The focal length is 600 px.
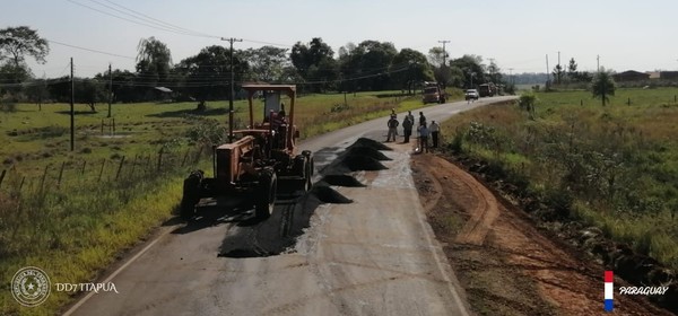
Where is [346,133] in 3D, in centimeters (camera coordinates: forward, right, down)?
(3675, 45, -149)

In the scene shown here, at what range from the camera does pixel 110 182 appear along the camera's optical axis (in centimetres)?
2016

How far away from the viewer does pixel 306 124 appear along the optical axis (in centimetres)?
4191

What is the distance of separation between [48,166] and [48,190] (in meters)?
15.5

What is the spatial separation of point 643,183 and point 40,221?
19401 mm

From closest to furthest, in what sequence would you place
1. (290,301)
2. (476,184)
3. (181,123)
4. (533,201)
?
1. (290,301)
2. (533,201)
3. (476,184)
4. (181,123)

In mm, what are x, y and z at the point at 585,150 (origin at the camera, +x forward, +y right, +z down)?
(26000, 10746, -320)

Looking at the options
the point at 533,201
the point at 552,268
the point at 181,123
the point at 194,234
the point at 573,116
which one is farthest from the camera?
the point at 181,123

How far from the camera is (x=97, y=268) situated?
33.7 ft

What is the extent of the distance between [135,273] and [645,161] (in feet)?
75.4

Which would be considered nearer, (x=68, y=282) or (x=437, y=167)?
(x=68, y=282)

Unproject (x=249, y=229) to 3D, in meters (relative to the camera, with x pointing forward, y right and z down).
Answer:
(12.66, -1.90, 1.52)

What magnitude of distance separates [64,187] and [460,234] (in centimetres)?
1528

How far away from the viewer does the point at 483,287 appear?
939cm

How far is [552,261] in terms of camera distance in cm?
1100

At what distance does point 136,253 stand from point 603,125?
34142mm

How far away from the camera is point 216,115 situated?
75.6 m

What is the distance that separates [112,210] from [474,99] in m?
63.6

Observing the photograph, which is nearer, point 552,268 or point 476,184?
point 552,268

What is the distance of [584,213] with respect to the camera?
1382 cm

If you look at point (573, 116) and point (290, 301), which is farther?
point (573, 116)

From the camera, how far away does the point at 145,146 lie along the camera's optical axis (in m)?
42.1

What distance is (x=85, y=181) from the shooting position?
23750 millimetres
